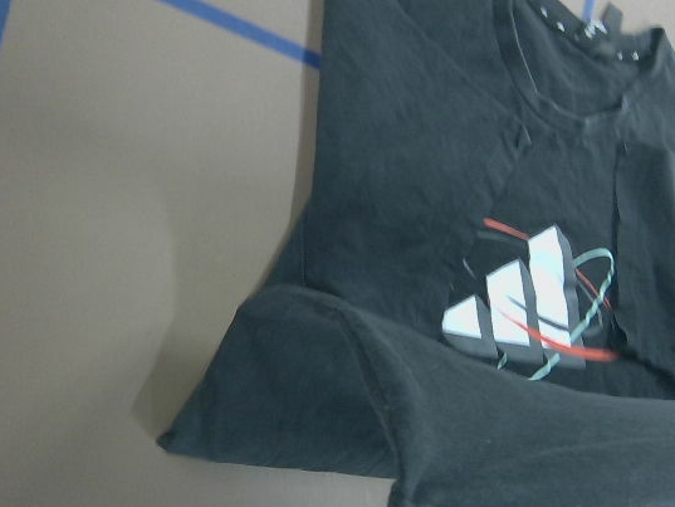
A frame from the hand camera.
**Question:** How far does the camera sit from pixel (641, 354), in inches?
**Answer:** 21.3

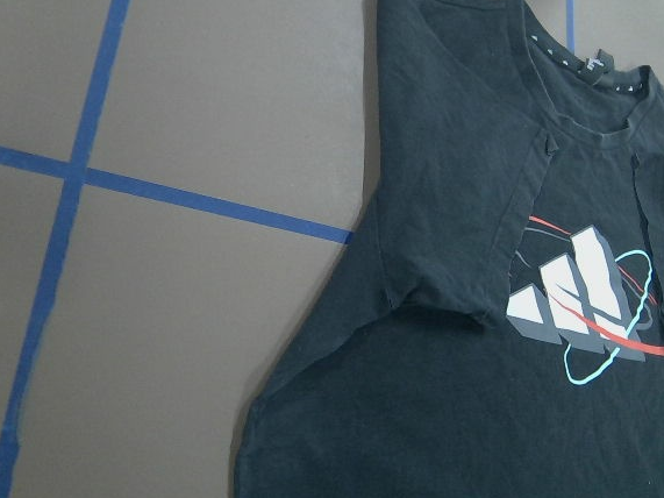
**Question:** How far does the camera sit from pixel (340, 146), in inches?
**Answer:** 15.3

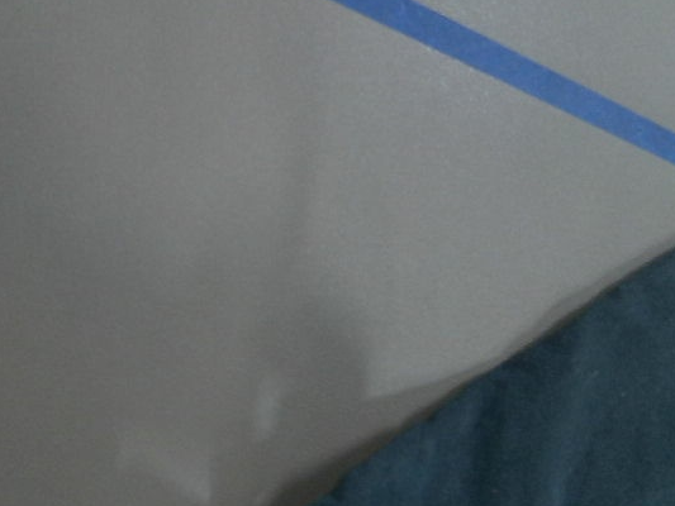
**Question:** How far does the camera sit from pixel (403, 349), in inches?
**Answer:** 6.5

